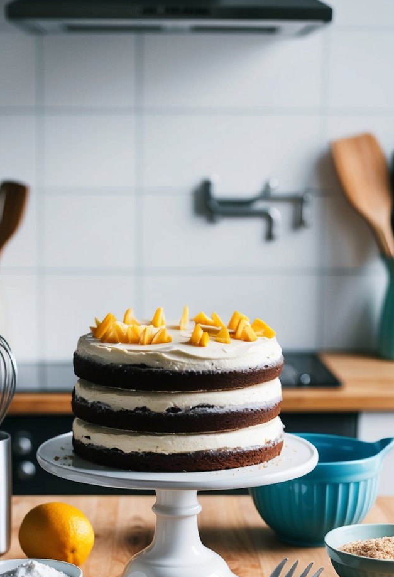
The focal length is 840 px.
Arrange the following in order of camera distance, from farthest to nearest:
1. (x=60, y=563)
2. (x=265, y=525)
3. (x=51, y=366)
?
(x=51, y=366) > (x=265, y=525) > (x=60, y=563)

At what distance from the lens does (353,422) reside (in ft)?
6.99

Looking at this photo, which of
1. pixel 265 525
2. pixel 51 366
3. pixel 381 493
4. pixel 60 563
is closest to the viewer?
pixel 60 563

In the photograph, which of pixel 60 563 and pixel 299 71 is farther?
pixel 299 71

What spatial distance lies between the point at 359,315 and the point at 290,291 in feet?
0.77

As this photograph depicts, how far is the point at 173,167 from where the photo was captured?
8.47 ft

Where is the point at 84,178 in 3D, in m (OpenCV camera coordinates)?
(-0.34, -0.34, 2.56)

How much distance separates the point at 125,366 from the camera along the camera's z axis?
106 centimetres

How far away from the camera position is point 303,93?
8.44 feet

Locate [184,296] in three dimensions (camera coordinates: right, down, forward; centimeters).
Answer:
(-4, 2, 260)

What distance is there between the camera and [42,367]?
2.49 m

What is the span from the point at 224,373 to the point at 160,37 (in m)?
1.69

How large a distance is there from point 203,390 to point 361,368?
143 centimetres

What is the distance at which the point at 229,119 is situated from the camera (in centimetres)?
257

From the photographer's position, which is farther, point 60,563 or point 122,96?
point 122,96

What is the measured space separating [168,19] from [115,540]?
1.28m

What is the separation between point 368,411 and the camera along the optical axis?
83.7 inches

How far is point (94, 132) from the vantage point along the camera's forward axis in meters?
2.55

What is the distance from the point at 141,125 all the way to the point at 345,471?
161cm

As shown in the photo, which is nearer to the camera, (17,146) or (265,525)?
(265,525)

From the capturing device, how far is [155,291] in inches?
102

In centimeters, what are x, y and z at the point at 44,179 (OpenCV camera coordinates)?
(-47, -33, 256)

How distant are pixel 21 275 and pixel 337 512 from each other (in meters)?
1.61
